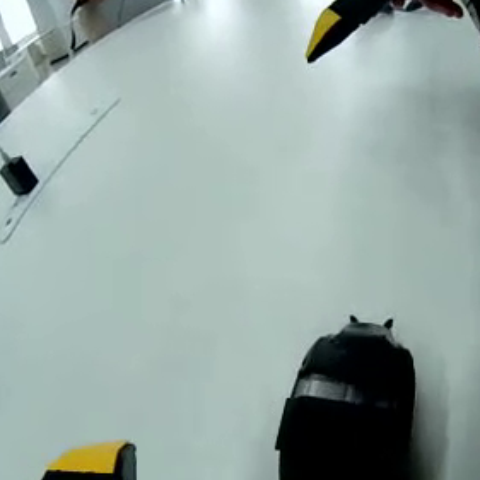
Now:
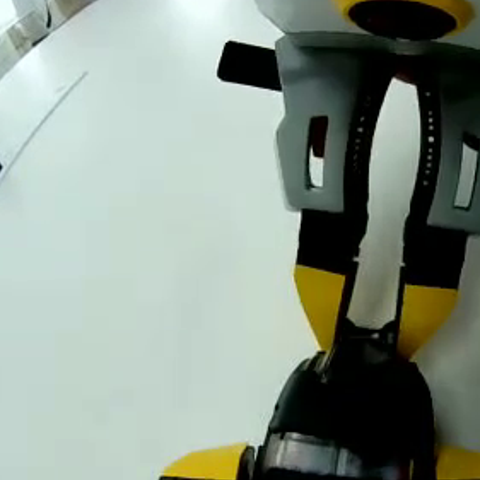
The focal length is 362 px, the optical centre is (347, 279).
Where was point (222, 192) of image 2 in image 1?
[249, 215]
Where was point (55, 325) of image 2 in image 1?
[93, 320]
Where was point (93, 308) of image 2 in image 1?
[131, 307]
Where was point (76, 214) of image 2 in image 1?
[114, 226]
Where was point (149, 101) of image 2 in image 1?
[181, 130]
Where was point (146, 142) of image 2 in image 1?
[179, 167]
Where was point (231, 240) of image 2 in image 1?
[257, 255]
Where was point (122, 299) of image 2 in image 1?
[158, 301]
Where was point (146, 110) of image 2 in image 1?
[178, 138]
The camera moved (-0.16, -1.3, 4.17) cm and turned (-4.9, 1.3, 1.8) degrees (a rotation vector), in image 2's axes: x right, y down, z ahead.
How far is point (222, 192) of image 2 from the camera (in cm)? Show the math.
Same point in image 1: (249, 215)
Lens distortion: too large to triangulate
Estimated depth: about 23.2 cm
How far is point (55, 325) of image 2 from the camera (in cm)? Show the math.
Same point in image 1: (93, 320)
Lens distortion: too large to triangulate
Estimated depth: about 19.1 cm
